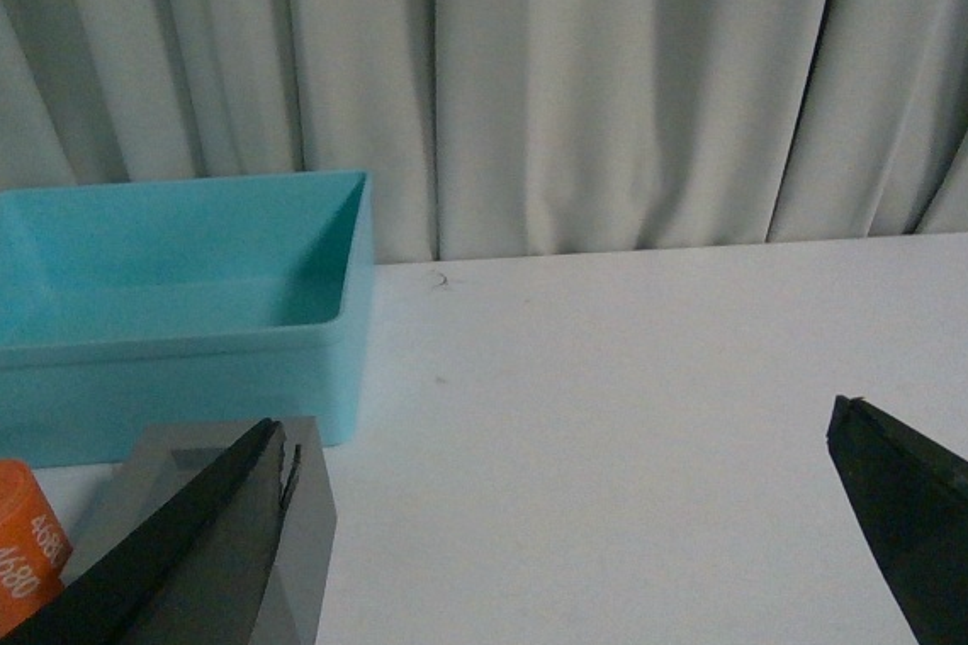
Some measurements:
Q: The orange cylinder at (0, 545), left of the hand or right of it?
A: left
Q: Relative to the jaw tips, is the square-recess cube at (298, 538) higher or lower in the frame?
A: lower
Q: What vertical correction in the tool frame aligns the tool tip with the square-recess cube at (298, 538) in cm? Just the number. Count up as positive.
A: -20.6
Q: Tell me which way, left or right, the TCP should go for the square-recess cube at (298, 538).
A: left
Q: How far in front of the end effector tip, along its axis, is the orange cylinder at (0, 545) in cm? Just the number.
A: 12.5
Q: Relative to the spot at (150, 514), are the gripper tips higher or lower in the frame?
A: higher
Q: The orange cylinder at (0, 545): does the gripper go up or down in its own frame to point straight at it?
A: down
